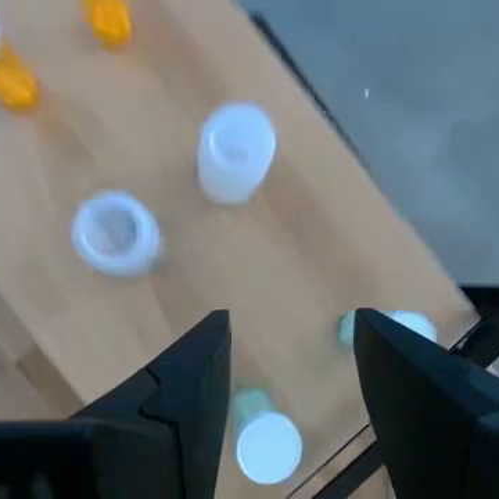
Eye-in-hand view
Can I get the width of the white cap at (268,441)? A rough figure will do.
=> About 0.03 meters
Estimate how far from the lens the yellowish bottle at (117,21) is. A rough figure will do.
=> About 0.23 meters
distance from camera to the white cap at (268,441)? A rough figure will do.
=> About 0.18 meters
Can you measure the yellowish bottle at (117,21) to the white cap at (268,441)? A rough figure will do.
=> About 0.22 meters
